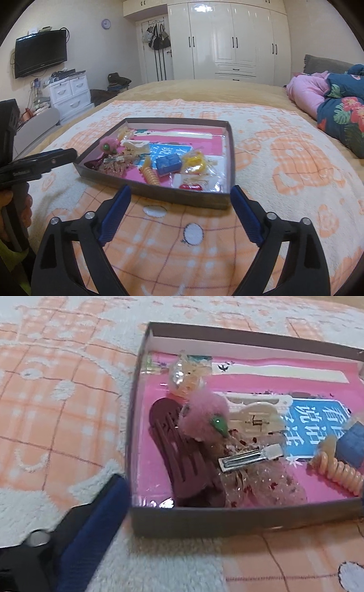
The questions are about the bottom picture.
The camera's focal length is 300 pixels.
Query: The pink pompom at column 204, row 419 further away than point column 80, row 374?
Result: no
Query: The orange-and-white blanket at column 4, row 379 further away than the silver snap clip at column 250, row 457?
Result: yes
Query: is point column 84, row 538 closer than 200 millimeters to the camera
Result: yes
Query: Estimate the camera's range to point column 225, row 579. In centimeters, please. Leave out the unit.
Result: 16.1
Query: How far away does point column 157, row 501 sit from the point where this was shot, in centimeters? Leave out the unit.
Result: 19.9
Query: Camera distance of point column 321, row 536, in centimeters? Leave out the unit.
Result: 18.5
